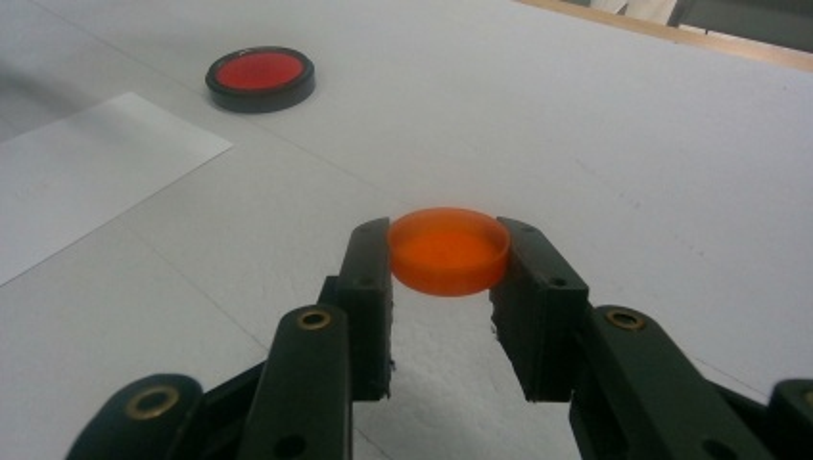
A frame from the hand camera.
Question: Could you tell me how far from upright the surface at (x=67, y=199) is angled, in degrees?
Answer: 90

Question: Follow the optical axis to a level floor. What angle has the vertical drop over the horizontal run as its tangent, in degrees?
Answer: 47

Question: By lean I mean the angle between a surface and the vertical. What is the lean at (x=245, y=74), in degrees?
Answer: 89

